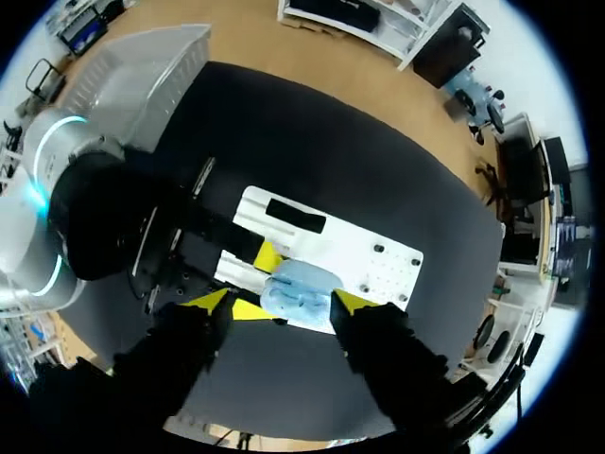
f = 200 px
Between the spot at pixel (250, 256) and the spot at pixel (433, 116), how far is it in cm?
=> 181.1 cm.
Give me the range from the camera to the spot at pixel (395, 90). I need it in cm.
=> 113.3 cm.
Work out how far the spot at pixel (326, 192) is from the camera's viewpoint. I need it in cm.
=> 26.6 cm.
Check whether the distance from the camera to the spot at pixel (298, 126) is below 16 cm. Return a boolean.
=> False
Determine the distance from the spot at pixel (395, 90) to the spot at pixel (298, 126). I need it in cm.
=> 146.2 cm.
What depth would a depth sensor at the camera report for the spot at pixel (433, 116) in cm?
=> 115.9 cm.
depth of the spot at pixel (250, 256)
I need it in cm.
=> 12.6 cm.
